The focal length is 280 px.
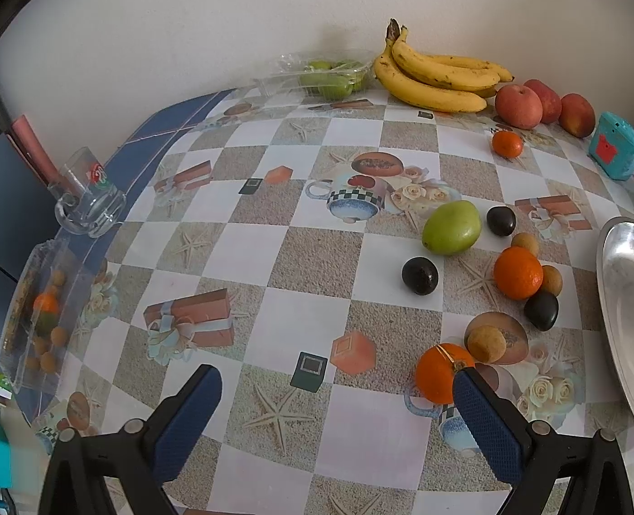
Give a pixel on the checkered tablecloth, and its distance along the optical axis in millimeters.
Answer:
[249,256], 238 millimeters

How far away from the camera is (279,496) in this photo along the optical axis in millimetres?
128

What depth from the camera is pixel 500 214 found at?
0.198m

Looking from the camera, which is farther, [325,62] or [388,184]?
[325,62]

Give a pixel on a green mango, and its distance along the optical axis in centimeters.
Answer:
(451, 228), 18.1 centimeters

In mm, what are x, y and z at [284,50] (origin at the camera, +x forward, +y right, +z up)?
(431, -70, 407)

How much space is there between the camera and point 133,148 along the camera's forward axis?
0.465 metres

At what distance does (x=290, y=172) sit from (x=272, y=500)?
0.298m

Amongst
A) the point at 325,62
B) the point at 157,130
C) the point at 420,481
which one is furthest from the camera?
the point at 157,130

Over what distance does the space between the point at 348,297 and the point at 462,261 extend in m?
0.096

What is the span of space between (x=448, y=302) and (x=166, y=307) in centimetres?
23.8

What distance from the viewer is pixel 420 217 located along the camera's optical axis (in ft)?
0.760

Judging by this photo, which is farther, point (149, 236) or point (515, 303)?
point (149, 236)

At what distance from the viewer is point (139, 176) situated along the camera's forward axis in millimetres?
377

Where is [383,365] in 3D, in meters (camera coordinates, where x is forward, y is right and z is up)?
(0.168, 0.043, -0.070)

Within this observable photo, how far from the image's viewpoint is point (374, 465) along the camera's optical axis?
0.132 meters

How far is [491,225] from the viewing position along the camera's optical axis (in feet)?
0.671

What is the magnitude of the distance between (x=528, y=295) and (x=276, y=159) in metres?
0.286

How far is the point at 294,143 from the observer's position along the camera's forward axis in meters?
0.320
